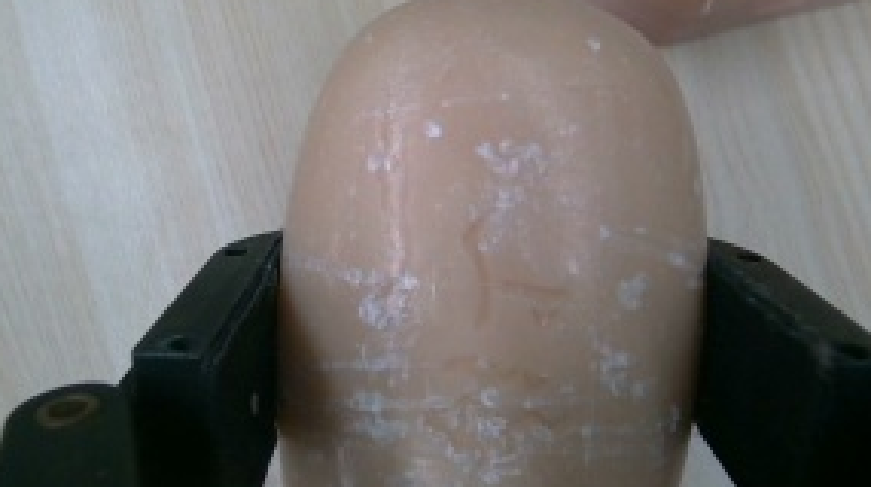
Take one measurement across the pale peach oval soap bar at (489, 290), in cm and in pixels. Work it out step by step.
True size ≈ 5.0 cm
Endpoints: (281, 290), (701, 290)
Size in pixels = 701 − 281 = 420 px
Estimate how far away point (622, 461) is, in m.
0.073
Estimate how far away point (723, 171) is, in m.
0.167
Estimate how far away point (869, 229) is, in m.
0.167
